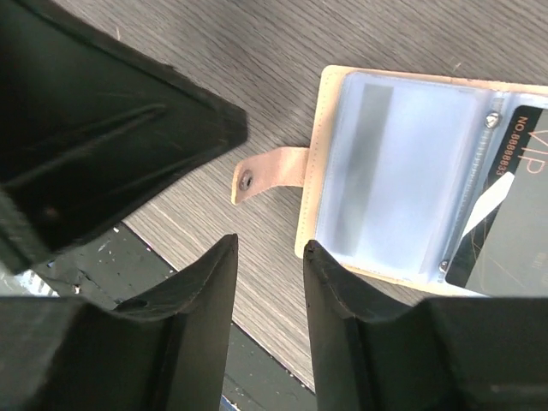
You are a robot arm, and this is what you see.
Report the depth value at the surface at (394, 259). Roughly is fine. Depth: 17 centimetres.
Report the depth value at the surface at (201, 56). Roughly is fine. Depth: 19 centimetres.
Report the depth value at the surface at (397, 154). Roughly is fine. Depth: 16 centimetres.
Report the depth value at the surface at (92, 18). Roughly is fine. Depth: 20 centimetres.
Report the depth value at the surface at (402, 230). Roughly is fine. Depth: 16 centimetres.
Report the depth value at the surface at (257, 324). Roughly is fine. Depth: 22 centimetres.
